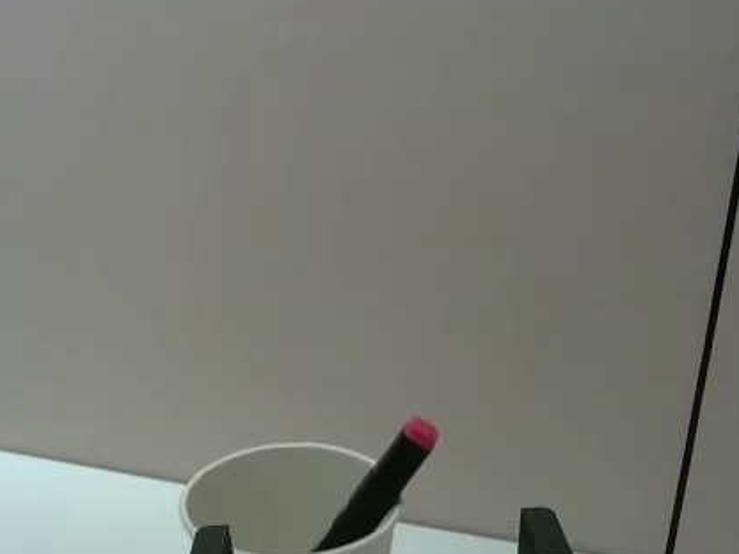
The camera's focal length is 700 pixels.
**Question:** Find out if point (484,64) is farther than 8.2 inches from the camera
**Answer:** yes

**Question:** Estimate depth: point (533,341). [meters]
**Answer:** about 0.385 meters

